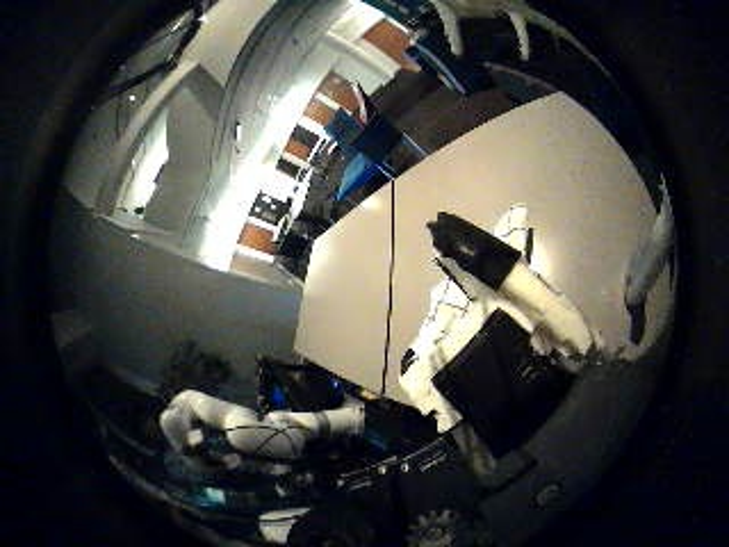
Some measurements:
(1) Guess how far point <336, 336> is from the lens. (in centimetres)
Solution: 71.1 centimeters
(2) Point <322, 242> to point <292, 169>, how far, in centimetres?
Solution: 532.0 centimeters
(3) Is point <322, 242> or is point <474, 222> the farther one from the camera?
Solution: Point <322, 242>
